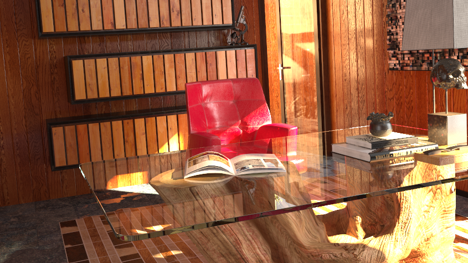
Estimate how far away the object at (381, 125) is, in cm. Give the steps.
Opposite edges: (367, 116), (393, 116)
Actual size ≈ 12.0 cm
Size in pixels = 393 - 367 = 26 px
Focal length ≈ 490 px
Distance = focal length * actual size / size in pixels = 490 * 12.0 / 26 = 226.2 cm
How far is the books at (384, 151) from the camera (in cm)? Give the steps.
Opposite edges: (331, 151), (437, 147)
Actual size ≈ 49.0 cm
Size in pixels = sqrt((437 - 331)^2 + (151 - 147)^2) = 106 px
Distance = focal length * actual size / size in pixels = 490 * 49.0 / 106 = 226.5 cm
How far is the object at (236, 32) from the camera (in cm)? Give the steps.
Opposite edges: (241, 5), (239, 44)
Actual size ≈ 35.3 cm
Size in pixels = sqrt((241 - 239)^2 + (44 - 5)^2) = 39 px
Distance = focal length * actual size / size in pixels = 490 * 35.3 / 39 = 443.5 cm
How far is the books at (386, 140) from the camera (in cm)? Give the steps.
Opposite edges: (347, 143), (415, 136)
Actual size ≈ 32.0 cm
Size in pixels = sqrt((415 - 347)^2 + (143 - 136)^2) = 68 px
Distance = focal length * actual size / size in pixels = 490 * 32.0 / 68 = 230.6 cm
